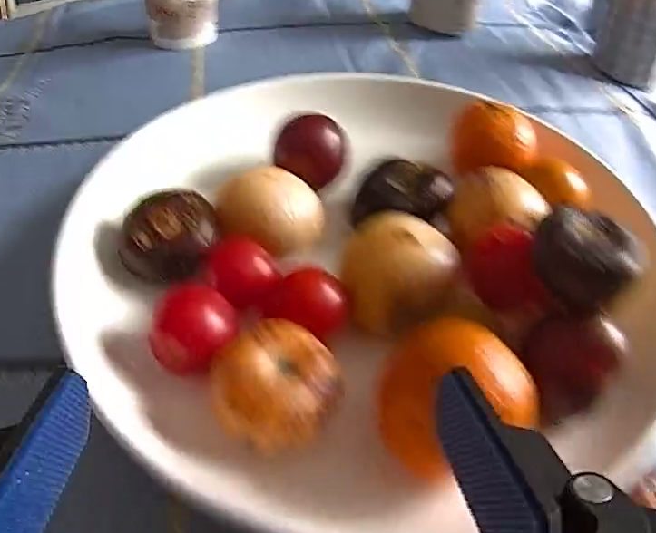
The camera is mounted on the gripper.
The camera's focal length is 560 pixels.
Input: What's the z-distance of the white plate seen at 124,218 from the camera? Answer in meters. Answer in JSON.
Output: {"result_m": 0.211}
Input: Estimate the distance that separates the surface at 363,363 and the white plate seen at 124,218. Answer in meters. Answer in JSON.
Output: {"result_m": 0.109}
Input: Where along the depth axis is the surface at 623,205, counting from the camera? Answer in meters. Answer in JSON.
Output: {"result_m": 0.241}
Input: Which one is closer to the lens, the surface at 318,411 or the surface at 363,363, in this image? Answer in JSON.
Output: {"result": "surface at 318,411"}
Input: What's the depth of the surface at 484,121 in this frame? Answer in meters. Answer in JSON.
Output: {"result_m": 0.257}
